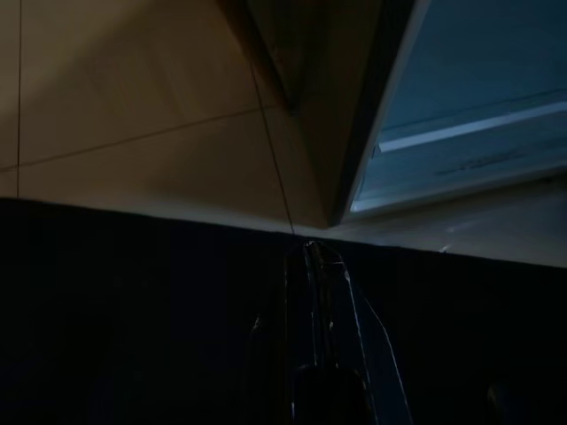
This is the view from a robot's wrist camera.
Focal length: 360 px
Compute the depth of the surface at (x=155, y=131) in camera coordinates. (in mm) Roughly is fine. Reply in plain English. Roughly 844 millimeters from the viewpoint.
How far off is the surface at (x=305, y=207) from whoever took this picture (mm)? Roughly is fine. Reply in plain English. It's 763 millimeters away.
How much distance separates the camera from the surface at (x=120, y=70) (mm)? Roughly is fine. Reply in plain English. The depth is 888 millimeters.
